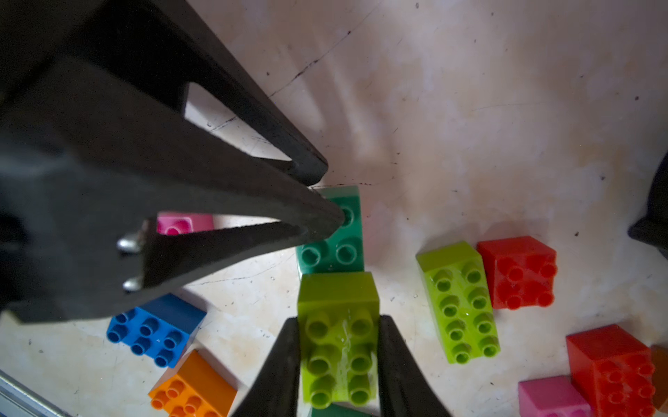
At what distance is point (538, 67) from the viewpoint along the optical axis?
0.120 metres

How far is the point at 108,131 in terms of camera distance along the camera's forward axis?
35mm

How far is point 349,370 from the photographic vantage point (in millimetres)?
95

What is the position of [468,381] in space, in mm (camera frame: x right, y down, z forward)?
(98, 121, 172)

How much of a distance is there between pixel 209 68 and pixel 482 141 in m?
0.134

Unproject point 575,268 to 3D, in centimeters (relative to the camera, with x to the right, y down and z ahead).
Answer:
(15.1, 3.7, 14.7)

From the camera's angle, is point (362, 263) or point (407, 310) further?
point (407, 310)

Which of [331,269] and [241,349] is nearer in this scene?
[331,269]

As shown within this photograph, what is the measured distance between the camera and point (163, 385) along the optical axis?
0.161 metres

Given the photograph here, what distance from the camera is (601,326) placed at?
156 mm

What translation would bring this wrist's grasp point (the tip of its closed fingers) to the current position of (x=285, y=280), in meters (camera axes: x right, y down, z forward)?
(-0.034, -0.004, 0.063)

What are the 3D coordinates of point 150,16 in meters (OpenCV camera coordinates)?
(-0.049, -0.047, 0.062)

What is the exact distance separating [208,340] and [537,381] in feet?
0.790

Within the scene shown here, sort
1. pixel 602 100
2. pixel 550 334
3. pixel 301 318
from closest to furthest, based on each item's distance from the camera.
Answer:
pixel 301 318, pixel 602 100, pixel 550 334

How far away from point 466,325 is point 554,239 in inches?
2.88

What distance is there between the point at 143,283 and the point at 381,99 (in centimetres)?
12.4

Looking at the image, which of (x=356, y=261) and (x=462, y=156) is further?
(x=462, y=156)

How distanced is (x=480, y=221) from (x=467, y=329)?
6.0 cm

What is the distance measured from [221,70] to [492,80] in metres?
0.129

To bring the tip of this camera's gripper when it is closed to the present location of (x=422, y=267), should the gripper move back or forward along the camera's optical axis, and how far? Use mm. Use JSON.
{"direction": "forward", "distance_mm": 41}

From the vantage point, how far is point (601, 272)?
0.146 meters

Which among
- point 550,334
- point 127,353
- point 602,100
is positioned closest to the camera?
point 602,100

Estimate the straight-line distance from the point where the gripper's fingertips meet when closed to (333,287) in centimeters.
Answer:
1.9

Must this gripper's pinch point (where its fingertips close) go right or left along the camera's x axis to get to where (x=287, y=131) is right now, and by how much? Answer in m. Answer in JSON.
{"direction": "left", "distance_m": 0.020}

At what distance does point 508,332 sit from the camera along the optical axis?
16.0cm

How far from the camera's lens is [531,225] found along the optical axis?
141 mm

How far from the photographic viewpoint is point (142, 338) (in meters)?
0.151
